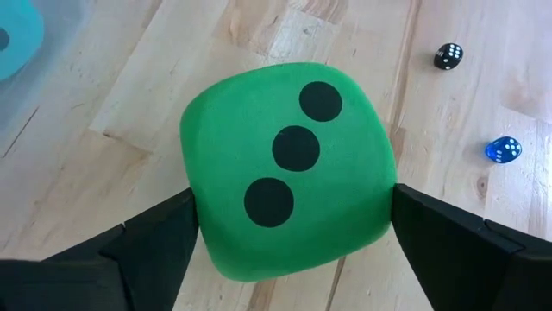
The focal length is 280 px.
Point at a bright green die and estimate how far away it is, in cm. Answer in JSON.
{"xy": [286, 147], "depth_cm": 10.1}
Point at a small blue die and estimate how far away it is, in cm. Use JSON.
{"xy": [503, 150], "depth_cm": 18.9}
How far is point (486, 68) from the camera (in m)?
0.219
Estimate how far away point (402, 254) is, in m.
0.175
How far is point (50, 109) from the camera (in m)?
0.176
